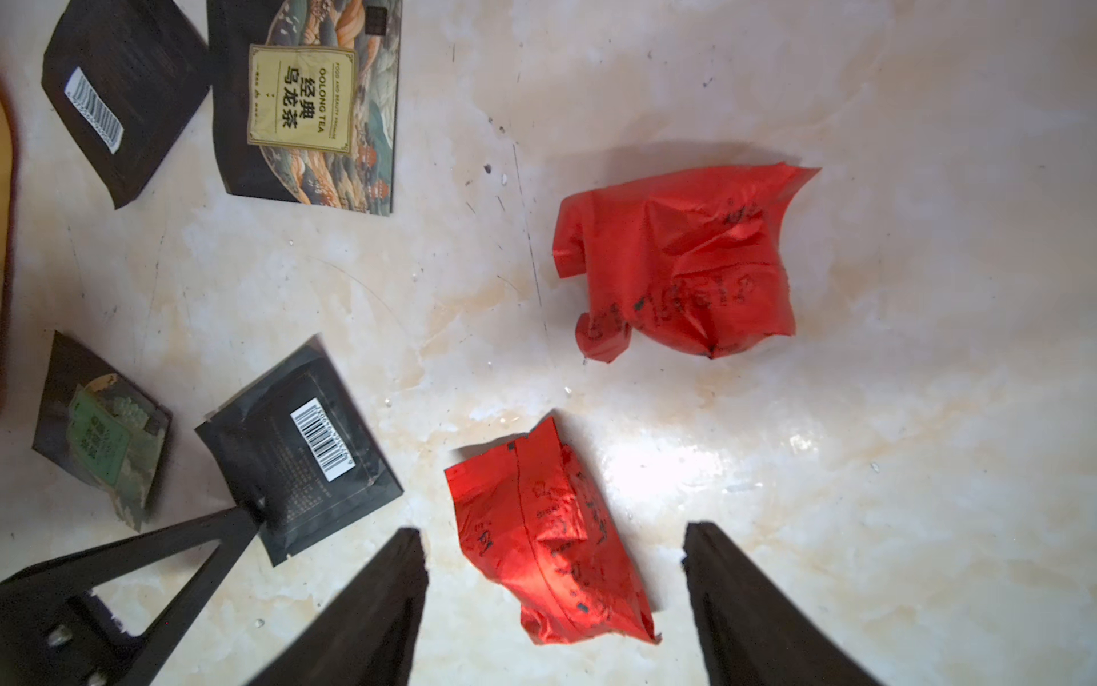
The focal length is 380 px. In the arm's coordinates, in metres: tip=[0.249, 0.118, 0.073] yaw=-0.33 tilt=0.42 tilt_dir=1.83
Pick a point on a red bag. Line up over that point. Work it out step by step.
Red bag: at (535, 525)
Going straight down, the gripper lands at: (591, 450)
Error right in the image ≈ -0.017 m
Error up in the image ≈ -0.019 m
Image right, in the arm's axes = (cos(yaw), sin(yaw)) = (cos(-0.33), sin(-0.33)) = (0.946, -0.324)
Image up, in the arm's axes = (-sin(yaw), cos(yaw)) = (0.324, 0.946)
Move = error right × image right + error up × image up = -0.017 × (0.946, -0.324) + (-0.019) × (0.324, 0.946) = (-0.022, -0.012) m
Target = tip + move = (0.249, 0.118) + (-0.022, -0.012) = (0.227, 0.106) m
Length of the move = √((-0.022)² + (-0.012)²) = 0.025 m
Already lined up (within 0.02 m)? 0.025 ≥ 0.02, so no
